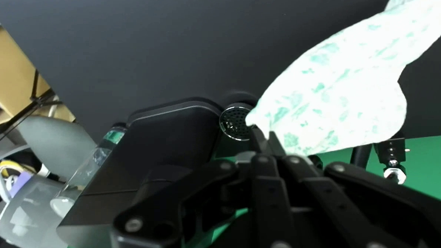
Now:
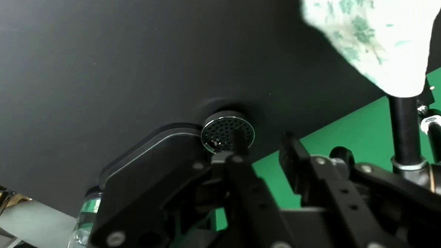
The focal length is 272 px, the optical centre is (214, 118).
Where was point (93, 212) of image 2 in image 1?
[113, 143]
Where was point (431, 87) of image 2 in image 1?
[406, 149]
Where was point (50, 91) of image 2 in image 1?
[127, 38]
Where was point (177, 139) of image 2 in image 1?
[201, 111]
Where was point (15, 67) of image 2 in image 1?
[112, 12]
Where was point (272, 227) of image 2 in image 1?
on the gripper
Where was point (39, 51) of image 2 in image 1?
[133, 8]
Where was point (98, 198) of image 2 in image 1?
[122, 133]
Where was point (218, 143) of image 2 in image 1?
[231, 126]
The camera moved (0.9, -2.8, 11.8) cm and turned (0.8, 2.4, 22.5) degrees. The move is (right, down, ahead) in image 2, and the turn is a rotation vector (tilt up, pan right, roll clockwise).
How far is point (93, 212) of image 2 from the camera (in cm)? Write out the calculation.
In image 1: (113, 143)
Lens distortion: small
Without the rotation = (113, 143) rotated by (-0.8, -2.4, -22.5) degrees = (118, 187)
Parallax in x = 118 - 93 = 25 px
Pixels from centre = 118 - 214 = -96 px
Depth = (focal length * move right - pixels from centre * move ahead) / parallax = (272 * 0.9 - (-96) * 11.8) / 25 = (244.8 - (-1132.8)) / 25 = 1377.6 / 25 = 55.1 cm
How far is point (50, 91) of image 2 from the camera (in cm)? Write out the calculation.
In image 1: (127, 38)
Lens distortion: small
Without the rotation = (127, 38) rotated by (-0.8, -2.4, -22.5) degrees = (91, 83)
Parallax in x = 91 - 50 = 41 px
Pixels from centre = 91 - 214 = -123 px
Depth = (focal length * move right - pixels from centre * move ahead) / parallax = (272 * 0.9 - (-123) * 11.8) / 41 = (244.8 - (-1451.4)) / 41 = 1696.2 / 41 = 41.4 cm
